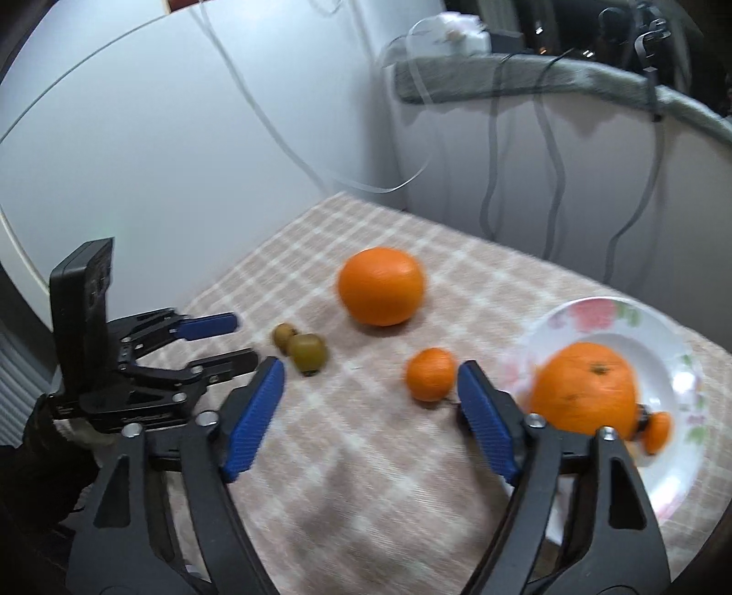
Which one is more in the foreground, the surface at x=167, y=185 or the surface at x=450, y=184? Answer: the surface at x=167, y=185
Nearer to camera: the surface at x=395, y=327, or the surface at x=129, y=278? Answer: the surface at x=395, y=327
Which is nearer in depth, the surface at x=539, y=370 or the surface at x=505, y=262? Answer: the surface at x=539, y=370
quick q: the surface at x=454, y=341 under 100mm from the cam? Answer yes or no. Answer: no
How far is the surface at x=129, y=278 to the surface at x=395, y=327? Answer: 349mm
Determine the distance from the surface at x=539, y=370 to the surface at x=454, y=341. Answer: 76mm
